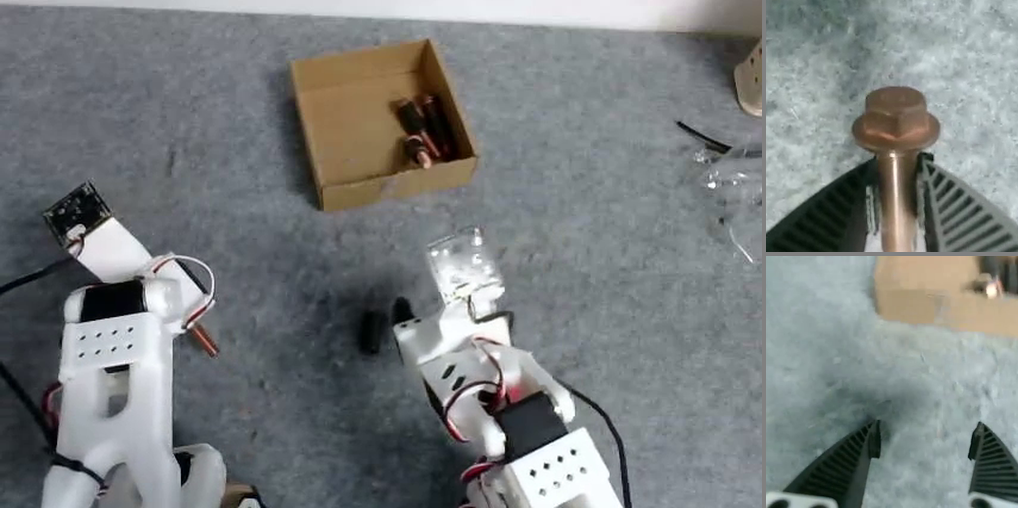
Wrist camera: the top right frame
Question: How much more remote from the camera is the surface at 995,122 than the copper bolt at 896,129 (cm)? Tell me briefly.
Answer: The surface at 995,122 is farther by 6.0cm.

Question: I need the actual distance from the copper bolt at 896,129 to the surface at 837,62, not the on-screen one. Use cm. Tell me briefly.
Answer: Estimated: 5.8cm.

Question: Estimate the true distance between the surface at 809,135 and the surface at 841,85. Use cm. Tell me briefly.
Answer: About 2.1cm apart.

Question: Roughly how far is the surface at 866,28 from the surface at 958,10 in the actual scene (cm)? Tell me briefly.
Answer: 3.4cm

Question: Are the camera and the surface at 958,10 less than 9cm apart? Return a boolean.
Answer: False

